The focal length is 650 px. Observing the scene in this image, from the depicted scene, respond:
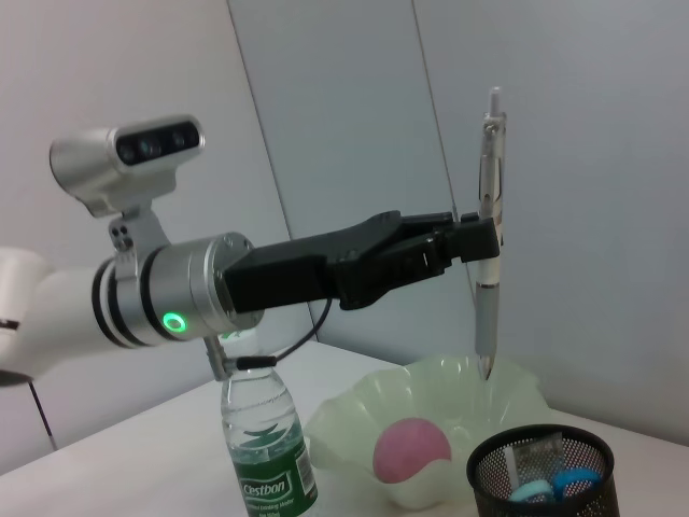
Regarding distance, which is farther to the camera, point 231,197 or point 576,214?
point 231,197

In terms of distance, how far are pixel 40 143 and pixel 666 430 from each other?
2.514 feet

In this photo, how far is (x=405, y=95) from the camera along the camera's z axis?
0.68 metres

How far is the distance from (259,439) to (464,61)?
0.37 m

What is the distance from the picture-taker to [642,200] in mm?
494

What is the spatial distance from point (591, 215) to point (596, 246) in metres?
0.03

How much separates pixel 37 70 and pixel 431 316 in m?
0.57

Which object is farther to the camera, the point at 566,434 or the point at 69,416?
the point at 69,416

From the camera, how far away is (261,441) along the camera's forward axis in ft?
1.66

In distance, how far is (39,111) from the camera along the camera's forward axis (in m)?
0.82

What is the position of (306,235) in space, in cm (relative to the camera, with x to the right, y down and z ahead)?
(-6.9, -3.7, 98.2)

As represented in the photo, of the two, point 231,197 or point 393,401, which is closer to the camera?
point 393,401

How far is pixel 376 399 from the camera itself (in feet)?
2.19

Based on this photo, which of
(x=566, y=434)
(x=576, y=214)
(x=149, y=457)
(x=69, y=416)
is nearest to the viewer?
(x=566, y=434)

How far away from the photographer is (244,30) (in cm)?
93.2

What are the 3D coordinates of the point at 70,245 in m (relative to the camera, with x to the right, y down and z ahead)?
(-0.366, -0.019, 0.856)

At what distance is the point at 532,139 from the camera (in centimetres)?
55.7

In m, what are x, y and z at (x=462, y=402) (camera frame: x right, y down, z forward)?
(0.110, 0.142, 0.650)

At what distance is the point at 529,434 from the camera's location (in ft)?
1.38

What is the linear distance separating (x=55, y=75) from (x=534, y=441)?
72.9 cm

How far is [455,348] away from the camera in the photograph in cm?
75.2

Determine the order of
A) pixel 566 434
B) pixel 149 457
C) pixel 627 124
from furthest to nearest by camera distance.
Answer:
pixel 149 457, pixel 627 124, pixel 566 434

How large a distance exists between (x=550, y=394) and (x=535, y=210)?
19.2 centimetres
